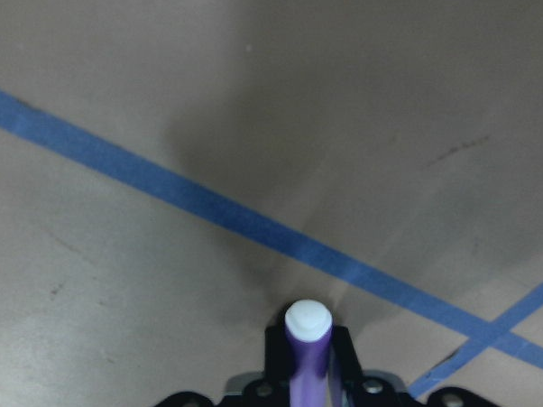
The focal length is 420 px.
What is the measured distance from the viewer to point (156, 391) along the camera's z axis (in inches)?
6.76

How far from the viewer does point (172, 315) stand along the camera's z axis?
14.6cm

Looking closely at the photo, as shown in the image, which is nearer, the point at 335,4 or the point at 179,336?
the point at 335,4

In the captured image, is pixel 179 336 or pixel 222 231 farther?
pixel 179 336

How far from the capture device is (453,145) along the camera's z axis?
0.113 meters

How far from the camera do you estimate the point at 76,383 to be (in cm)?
16.7

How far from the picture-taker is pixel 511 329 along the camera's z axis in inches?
6.28

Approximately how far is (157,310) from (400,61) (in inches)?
4.31

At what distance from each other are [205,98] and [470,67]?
65 mm

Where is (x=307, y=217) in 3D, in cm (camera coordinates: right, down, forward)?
(1.1, 0.4, 12.4)

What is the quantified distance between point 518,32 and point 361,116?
4.0cm

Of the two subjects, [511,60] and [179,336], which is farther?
[179,336]

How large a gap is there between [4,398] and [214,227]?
125mm

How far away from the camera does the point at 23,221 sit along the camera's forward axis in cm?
12.1

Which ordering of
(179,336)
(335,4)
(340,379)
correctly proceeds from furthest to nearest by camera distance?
(179,336), (340,379), (335,4)

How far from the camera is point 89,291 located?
0.138m

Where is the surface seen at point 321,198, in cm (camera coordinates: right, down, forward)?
(1.4, -0.1, 12.1)

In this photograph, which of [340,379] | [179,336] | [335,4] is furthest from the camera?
[179,336]

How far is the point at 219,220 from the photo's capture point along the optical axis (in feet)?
0.406

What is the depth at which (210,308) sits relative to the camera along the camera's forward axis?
0.145 meters

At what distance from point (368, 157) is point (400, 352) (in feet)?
0.297

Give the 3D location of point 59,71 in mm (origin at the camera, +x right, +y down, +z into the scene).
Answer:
(-49, -31, 97)

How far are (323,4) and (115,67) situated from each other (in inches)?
1.94
